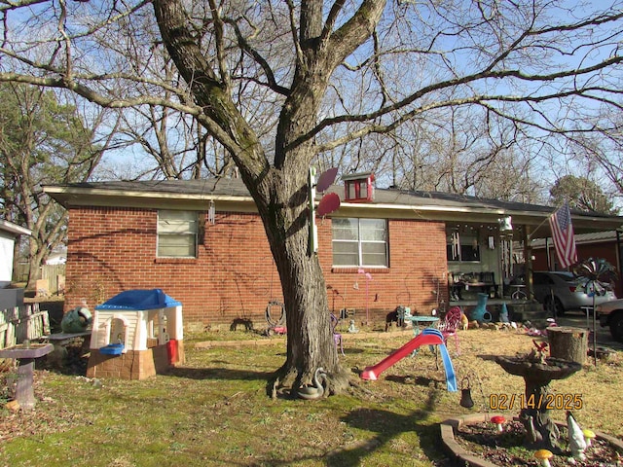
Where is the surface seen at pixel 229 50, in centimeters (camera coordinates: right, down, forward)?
(-152, -338, 826)

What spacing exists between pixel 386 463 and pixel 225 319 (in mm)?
7693

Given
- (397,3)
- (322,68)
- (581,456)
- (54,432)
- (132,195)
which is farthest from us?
(132,195)

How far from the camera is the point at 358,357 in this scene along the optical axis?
8227 millimetres

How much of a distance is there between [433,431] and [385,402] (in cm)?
98

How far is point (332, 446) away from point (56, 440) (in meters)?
2.68

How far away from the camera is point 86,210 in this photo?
34.1ft

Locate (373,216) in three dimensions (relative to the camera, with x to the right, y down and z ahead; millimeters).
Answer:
(1738, -479, 12602)

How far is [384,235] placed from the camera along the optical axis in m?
12.8

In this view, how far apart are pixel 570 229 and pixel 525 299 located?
6726 mm

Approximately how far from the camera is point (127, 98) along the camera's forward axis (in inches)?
218

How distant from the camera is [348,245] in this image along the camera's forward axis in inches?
489

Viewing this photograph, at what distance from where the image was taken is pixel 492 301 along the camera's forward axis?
13992 millimetres

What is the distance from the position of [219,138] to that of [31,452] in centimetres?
389

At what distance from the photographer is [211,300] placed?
11055 mm

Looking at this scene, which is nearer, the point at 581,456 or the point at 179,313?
the point at 581,456

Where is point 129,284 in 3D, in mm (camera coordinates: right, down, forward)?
(-4250, 1196, 10492)

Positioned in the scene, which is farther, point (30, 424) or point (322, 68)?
point (322, 68)

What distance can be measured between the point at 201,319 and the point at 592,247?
2068 centimetres

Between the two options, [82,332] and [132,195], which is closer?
[82,332]

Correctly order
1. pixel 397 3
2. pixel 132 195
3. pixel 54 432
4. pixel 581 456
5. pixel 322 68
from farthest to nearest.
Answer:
pixel 132 195, pixel 397 3, pixel 322 68, pixel 54 432, pixel 581 456

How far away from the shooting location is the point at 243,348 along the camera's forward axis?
920 centimetres

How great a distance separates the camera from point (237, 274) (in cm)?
1130
